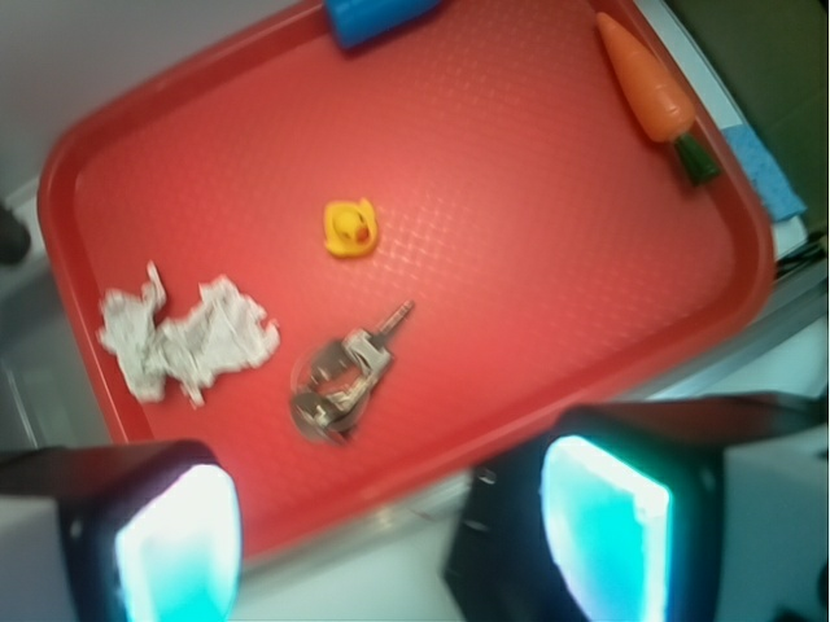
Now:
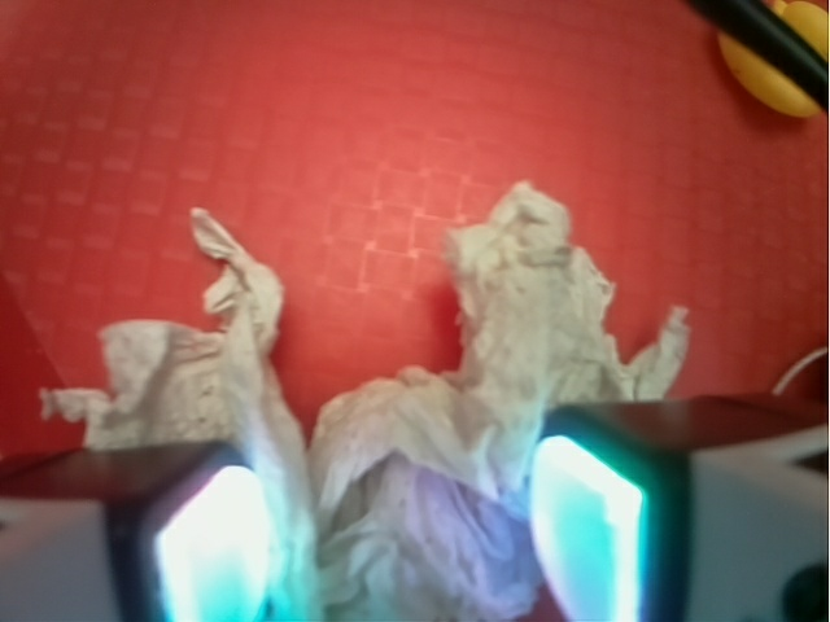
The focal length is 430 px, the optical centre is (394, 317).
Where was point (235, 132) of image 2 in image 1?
[164, 239]
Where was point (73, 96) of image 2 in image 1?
[120, 217]
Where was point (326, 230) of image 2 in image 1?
[183, 274]
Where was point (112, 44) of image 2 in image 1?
[133, 201]
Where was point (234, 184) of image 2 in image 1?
[160, 256]
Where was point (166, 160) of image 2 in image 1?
[143, 244]
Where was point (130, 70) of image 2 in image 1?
[138, 212]
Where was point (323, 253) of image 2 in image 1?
[181, 281]
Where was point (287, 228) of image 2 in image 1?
[172, 272]
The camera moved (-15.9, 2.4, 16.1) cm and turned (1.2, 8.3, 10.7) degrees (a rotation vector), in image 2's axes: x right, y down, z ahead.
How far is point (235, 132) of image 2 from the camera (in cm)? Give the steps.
Same point in image 1: (164, 239)
Lens distortion: small
Corrected for the turn = (164, 239) rotated by (-1.2, -8.3, -10.7) degrees = (66, 295)
Parallax in x = 66 - 235 = -169 px
Pixels from centre = 66 - 394 = -328 px
Depth = (focal length * move right - pixels from centre * move ahead) / parallax = (430 * (-15.9) - (-328) * 16.1) / (-169) = (-6837 - (-5280.8)) / (-169) = -1556.2 / (-169) = 9.2 cm
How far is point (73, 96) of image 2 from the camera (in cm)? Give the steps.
Same point in image 1: (120, 217)
Lens distortion: too large to triangulate
Depth by eye ~ 8.3 cm
